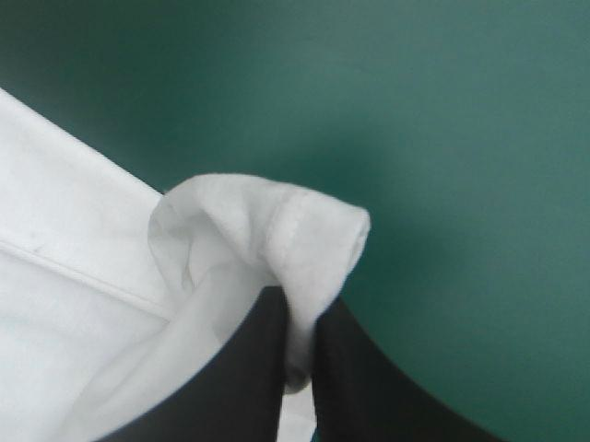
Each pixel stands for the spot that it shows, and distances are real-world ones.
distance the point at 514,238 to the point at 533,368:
0.052 meters
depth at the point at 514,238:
0.178 meters
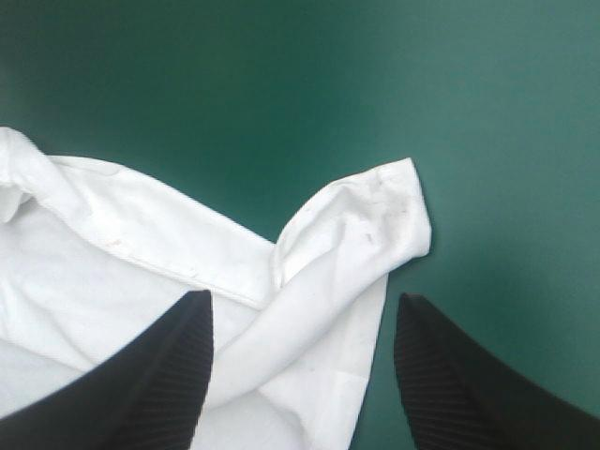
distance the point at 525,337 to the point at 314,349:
0.120 meters
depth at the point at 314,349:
0.289 meters
